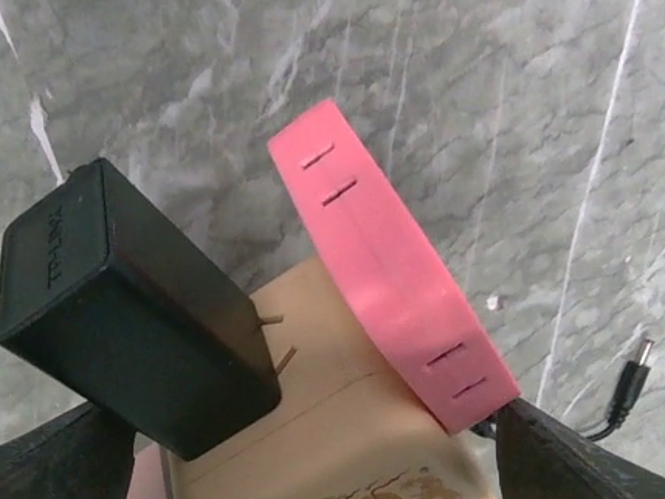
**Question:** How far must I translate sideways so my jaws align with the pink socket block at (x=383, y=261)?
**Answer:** 13 mm right

